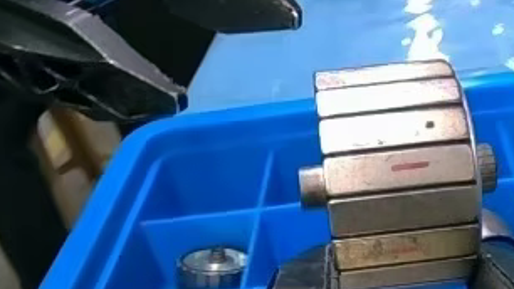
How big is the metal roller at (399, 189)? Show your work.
Real size ≈ 3.6 cm
Endpoints: (385, 66), (410, 285)
Size in pixels = √((410 - 385)² + (285 - 66)²) = 220 px
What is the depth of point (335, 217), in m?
0.099
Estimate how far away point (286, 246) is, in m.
0.275
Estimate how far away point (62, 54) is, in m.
0.147
